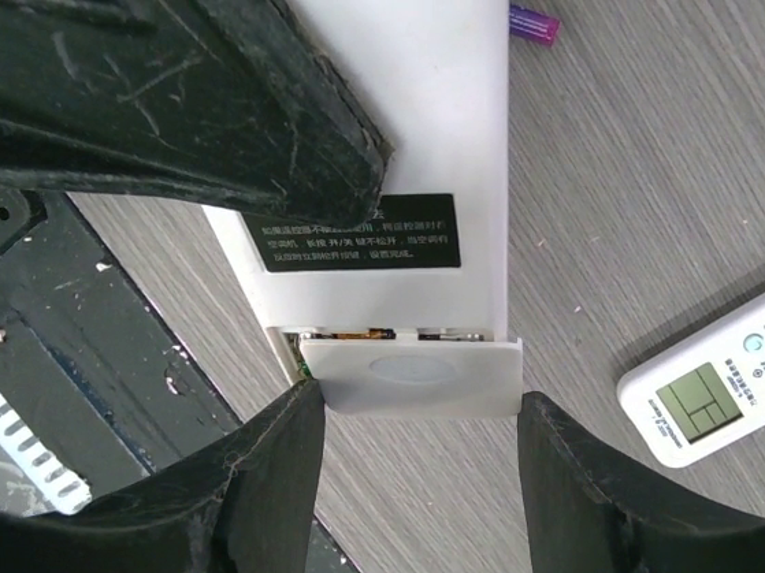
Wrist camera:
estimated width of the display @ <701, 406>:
25 mm
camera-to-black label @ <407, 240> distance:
101 mm
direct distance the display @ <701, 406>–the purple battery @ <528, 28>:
172 mm
